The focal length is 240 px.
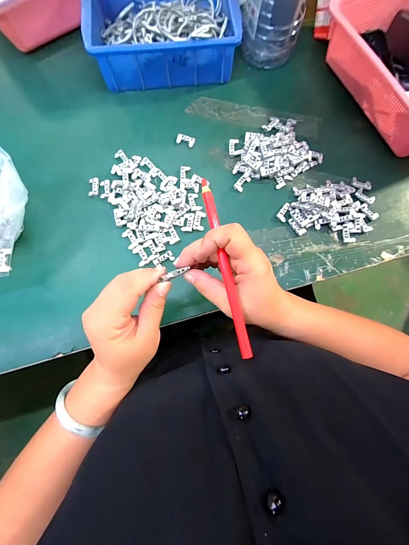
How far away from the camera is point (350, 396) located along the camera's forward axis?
172 millimetres

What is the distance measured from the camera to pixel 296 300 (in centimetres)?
25.4

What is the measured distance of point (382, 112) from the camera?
14.77 inches

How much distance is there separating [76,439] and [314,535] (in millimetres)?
197

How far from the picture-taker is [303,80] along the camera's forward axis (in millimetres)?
441

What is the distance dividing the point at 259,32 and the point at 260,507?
23.87 inches

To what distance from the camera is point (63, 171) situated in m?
0.380

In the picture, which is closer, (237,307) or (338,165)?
(237,307)

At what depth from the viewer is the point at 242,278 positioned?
0.693 feet

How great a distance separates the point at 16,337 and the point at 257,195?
0.402 m

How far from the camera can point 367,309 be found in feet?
3.573

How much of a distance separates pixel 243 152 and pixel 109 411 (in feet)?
1.309

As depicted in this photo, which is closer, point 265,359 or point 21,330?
point 265,359

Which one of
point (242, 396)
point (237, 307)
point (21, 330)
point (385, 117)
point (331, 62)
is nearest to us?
point (242, 396)

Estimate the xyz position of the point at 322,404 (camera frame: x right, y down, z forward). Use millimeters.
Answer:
(83, 94, 167)

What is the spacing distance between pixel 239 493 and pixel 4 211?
0.368 metres

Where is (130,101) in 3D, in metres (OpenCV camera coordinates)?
(-0.131, -0.302, 0.417)

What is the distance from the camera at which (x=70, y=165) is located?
38.3cm

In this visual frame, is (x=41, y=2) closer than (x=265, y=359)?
No

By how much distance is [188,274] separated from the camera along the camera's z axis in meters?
0.229

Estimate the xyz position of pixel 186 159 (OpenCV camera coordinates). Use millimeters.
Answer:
(-29, -188, 392)

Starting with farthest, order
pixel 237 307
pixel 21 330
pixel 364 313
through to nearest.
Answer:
pixel 364 313 → pixel 21 330 → pixel 237 307

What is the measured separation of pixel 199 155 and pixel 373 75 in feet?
0.946
